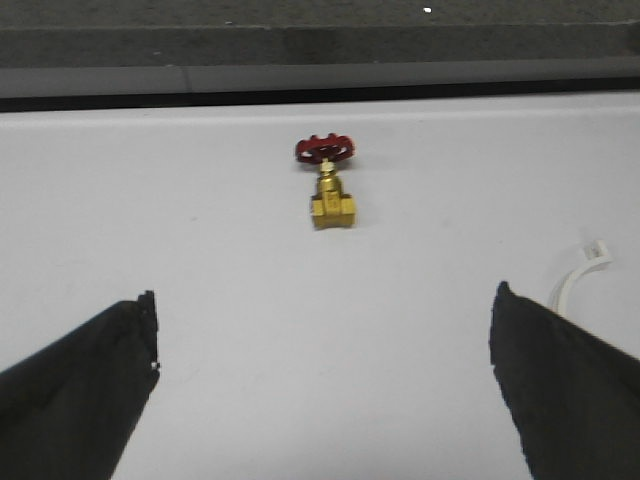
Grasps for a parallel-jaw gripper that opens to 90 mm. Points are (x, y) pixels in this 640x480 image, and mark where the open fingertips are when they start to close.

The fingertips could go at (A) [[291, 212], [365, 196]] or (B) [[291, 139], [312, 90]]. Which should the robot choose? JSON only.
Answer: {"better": "A", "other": "misses"}

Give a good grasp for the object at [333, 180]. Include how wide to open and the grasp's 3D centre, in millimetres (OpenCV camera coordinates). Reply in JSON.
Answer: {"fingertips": [[286, 166], [363, 160]], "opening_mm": 67, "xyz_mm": [4, -46, 418]}

